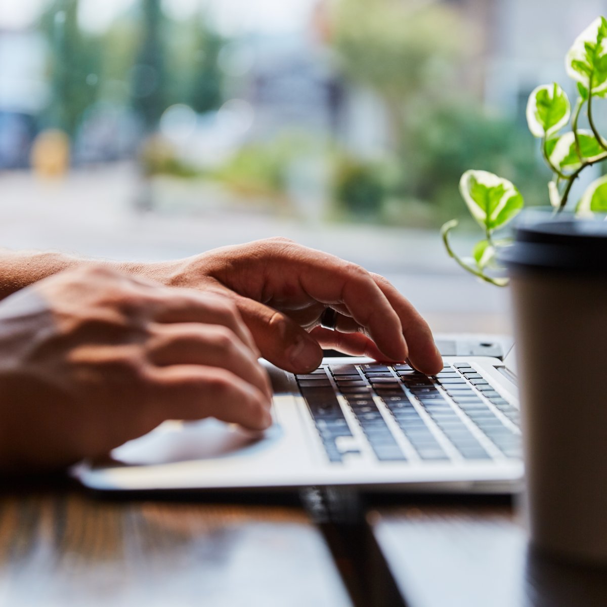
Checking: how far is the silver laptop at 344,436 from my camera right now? Approx. 0.574m.
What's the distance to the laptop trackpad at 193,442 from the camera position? Approx. 0.567m.
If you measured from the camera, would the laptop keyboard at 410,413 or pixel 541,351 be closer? Pixel 541,351.
